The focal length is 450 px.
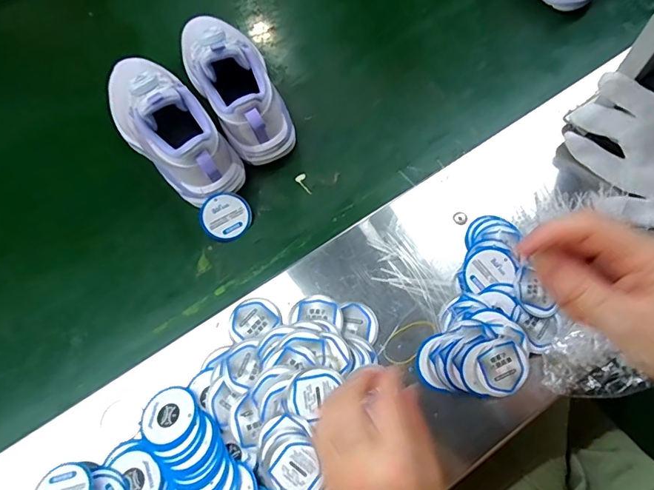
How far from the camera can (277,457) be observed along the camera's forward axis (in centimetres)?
36.9

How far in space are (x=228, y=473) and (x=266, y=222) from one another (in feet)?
0.784

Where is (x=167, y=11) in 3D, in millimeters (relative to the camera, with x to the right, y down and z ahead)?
(-210, -311, 626)

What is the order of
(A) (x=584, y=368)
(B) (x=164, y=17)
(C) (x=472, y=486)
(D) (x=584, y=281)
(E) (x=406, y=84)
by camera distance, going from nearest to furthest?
(D) (x=584, y=281) → (A) (x=584, y=368) → (C) (x=472, y=486) → (E) (x=406, y=84) → (B) (x=164, y=17)

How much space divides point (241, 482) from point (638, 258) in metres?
0.326

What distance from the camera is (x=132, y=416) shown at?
1.323 ft

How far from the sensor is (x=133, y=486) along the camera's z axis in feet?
1.248

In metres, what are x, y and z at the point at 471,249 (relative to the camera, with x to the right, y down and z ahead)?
(0.137, 0.005, 0.419)

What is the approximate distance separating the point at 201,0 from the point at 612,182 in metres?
0.564

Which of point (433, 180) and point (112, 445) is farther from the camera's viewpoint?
point (433, 180)

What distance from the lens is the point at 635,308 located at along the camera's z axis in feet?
0.724

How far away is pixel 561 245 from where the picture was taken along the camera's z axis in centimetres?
23.7

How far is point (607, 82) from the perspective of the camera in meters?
0.411

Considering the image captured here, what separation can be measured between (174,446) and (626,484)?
44.3 cm

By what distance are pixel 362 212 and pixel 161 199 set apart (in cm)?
21.8

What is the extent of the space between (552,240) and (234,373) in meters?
0.282

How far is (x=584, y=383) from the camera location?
0.364 meters

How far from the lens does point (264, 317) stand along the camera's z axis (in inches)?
16.64

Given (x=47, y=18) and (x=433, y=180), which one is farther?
(x=47, y=18)

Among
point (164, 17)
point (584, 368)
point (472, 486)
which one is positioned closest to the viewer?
point (584, 368)

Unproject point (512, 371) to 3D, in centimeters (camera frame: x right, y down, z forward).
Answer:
(15.8, 10.8, 37.3)

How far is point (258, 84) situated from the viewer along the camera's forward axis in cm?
47.0

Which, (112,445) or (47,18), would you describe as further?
(47,18)
